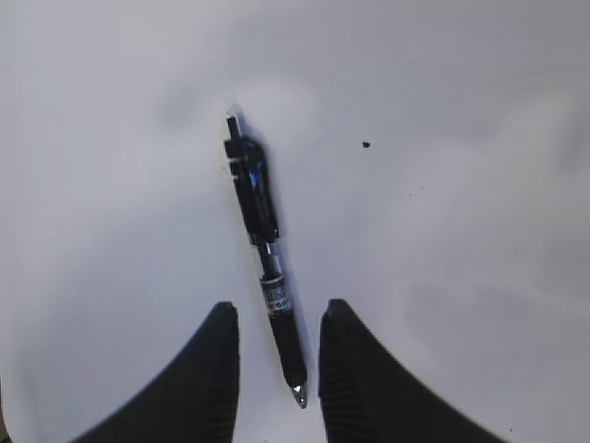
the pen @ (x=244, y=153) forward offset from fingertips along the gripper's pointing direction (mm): 97
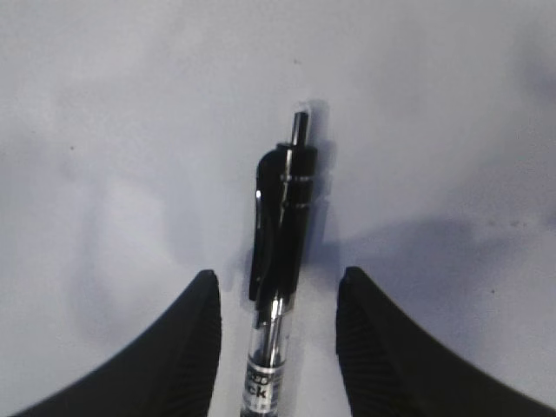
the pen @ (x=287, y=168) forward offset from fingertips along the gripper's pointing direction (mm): 7
